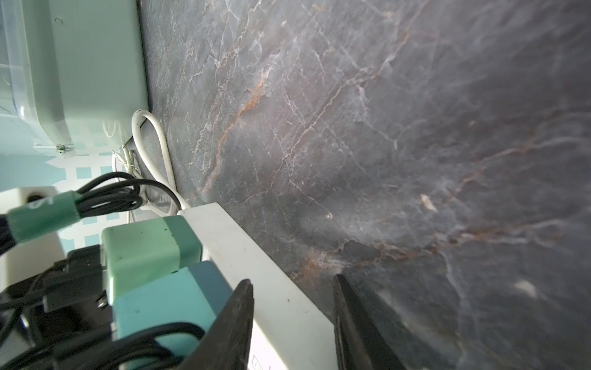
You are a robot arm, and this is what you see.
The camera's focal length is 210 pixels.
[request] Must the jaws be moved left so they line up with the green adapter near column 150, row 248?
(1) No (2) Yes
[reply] (2) Yes
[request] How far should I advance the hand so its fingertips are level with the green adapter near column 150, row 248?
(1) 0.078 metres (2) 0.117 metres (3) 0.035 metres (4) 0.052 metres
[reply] (3) 0.035 metres
